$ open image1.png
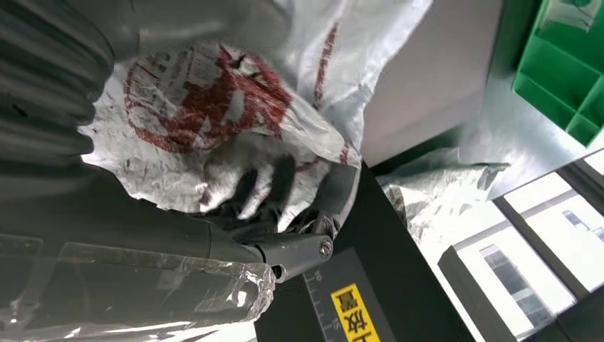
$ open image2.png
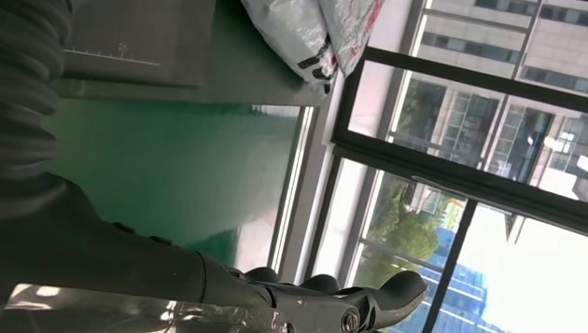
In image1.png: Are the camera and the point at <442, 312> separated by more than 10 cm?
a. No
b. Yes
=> b. Yes
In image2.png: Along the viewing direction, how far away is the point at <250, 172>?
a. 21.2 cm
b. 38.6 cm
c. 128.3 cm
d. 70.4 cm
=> d. 70.4 cm
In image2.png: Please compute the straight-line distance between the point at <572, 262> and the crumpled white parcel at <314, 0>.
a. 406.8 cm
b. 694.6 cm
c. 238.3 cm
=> c. 238.3 cm
